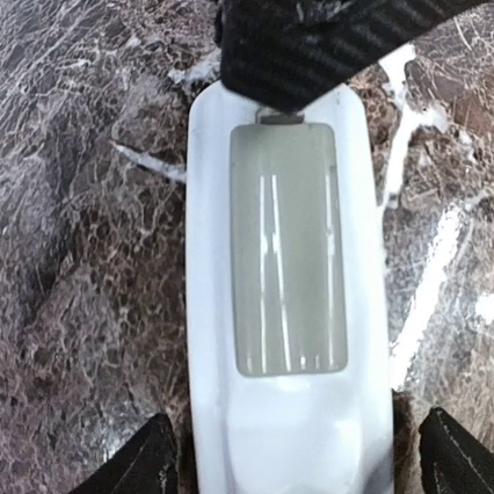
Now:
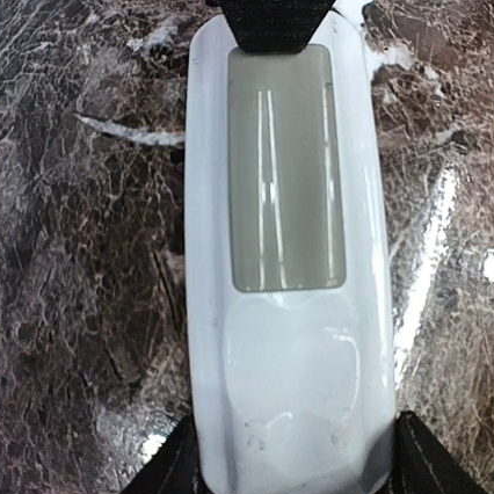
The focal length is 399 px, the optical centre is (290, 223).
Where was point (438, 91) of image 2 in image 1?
[471, 156]
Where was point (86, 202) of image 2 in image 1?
[116, 234]
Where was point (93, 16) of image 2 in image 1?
[134, 40]
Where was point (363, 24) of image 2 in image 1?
[404, 82]
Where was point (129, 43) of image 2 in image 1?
[170, 74]
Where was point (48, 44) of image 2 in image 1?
[85, 62]
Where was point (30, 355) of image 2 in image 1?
[45, 379]
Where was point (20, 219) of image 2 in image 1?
[44, 242]
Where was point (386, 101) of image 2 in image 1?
[421, 163]
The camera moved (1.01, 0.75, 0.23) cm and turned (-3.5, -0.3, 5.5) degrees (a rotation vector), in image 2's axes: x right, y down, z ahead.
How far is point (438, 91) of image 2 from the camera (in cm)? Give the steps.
Match in image 1: (471, 156)
Lens distortion: too large to triangulate
Depth by eye ≈ 11.8 cm
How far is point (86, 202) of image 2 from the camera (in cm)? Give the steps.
Match in image 1: (116, 234)
Lens distortion: too large to triangulate
Depth by eye ≈ 10.7 cm
